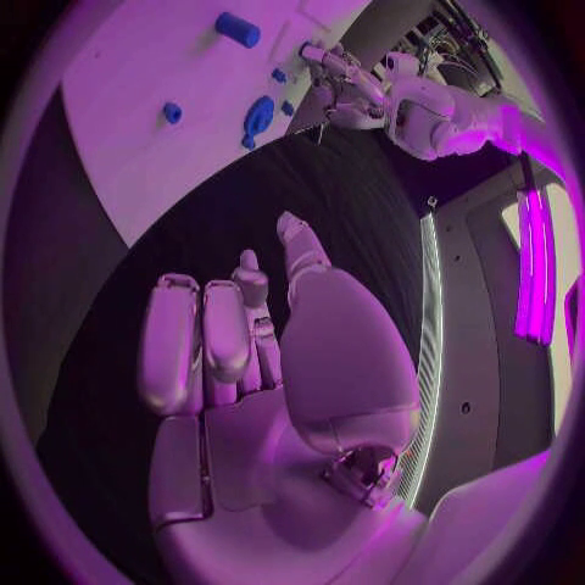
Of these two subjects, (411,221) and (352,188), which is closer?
(352,188)

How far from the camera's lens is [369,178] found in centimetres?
134.1

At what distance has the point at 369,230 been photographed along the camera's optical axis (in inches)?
42.53

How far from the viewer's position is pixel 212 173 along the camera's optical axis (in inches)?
9.20

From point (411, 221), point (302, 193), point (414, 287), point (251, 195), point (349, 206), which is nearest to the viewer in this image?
point (251, 195)

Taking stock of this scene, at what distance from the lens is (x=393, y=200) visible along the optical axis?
1509 mm

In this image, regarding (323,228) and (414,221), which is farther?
(414,221)

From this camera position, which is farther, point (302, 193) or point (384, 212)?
point (384, 212)

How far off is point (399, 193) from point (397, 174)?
0.552 meters

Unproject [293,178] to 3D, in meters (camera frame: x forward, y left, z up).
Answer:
(0.830, -0.028, 0.507)

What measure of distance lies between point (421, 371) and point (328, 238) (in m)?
1.167

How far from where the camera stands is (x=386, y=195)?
1.451m

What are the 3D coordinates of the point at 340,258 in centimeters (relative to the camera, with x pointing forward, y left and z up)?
(86.0, -28.7, 14.6)

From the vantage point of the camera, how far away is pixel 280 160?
819 millimetres

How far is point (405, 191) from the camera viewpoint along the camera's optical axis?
6.306 feet

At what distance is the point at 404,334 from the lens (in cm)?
100.7

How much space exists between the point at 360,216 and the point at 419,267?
1.038 meters

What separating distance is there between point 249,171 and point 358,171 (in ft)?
3.572

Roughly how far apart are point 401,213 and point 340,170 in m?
1.005

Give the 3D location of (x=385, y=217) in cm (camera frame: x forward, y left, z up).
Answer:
(128.3, -89.1, 54.7)

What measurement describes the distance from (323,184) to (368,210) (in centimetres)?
45.9

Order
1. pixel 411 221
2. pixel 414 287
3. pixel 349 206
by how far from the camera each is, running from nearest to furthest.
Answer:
pixel 349 206
pixel 414 287
pixel 411 221

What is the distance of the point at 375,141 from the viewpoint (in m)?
1.892
